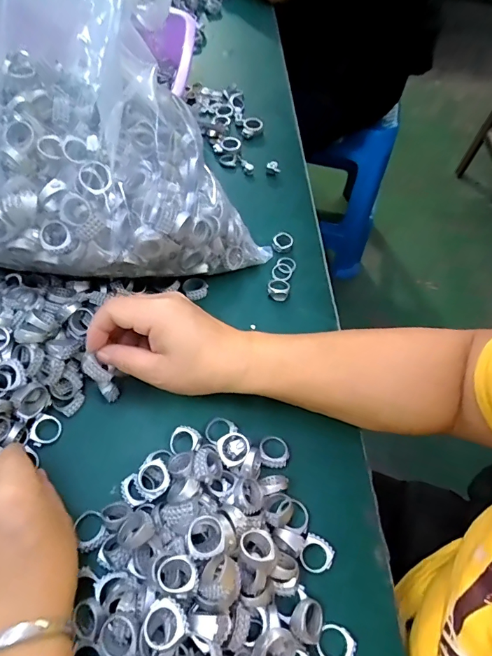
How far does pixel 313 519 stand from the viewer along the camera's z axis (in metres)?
0.303

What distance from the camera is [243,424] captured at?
0.335m

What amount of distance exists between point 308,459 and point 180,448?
0.102m

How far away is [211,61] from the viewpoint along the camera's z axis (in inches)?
25.45

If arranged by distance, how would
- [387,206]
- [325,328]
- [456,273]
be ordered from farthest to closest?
[456,273] > [387,206] > [325,328]

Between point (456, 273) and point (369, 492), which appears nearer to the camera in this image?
point (369, 492)

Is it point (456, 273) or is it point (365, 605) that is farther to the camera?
point (456, 273)

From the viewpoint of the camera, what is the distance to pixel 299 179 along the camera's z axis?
50.1cm

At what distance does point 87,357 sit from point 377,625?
10.64 inches

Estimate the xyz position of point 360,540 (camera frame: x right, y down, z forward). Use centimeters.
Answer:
(8.3, 15.6, 29.9)

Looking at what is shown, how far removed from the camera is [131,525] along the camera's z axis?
276mm

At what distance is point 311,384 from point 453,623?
6.27 inches

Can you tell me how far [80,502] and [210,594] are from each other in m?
0.122

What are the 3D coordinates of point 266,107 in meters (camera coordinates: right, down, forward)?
(0.029, -0.305, 0.561)

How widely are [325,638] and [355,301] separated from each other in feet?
3.690

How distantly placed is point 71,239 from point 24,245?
35 millimetres

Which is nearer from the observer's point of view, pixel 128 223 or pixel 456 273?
pixel 128 223

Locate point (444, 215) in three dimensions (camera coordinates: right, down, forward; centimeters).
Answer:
(60.3, -34.5, 125.8)

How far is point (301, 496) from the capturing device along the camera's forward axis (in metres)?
0.311

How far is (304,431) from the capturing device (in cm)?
33.2

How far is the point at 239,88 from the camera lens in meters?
0.578

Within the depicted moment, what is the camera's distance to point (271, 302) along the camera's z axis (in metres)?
0.402

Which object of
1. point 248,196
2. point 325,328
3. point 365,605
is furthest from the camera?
point 248,196
